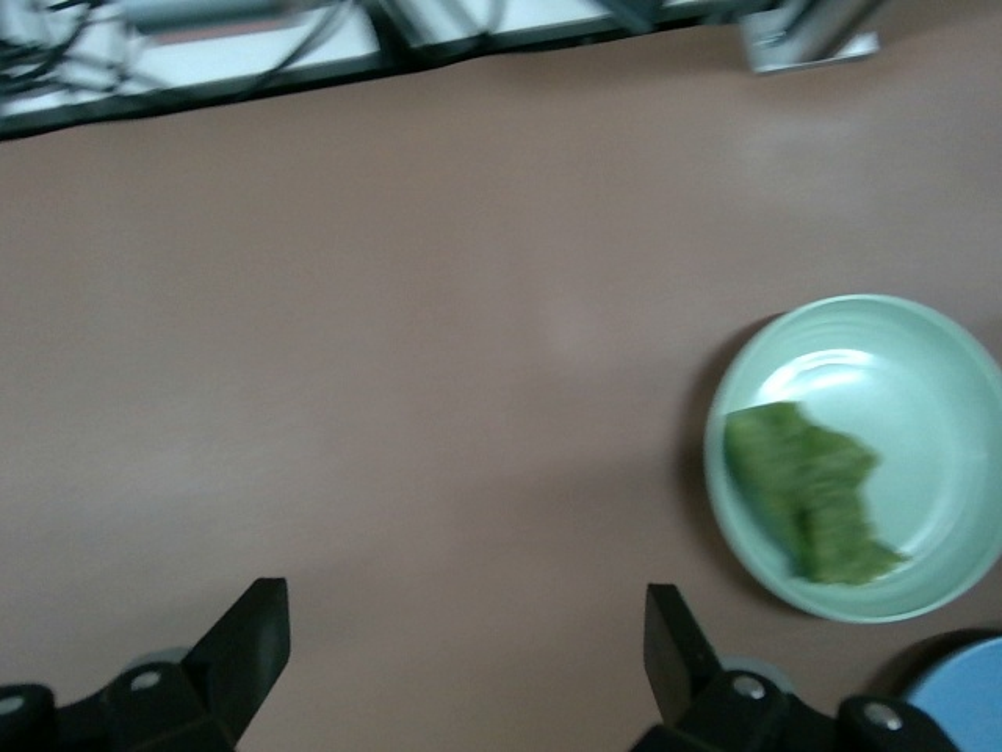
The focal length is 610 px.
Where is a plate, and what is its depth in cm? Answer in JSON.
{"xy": [879, 368], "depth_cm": 39.4}
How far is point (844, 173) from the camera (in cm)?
40.6
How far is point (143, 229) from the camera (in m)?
0.365
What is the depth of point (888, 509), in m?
0.386
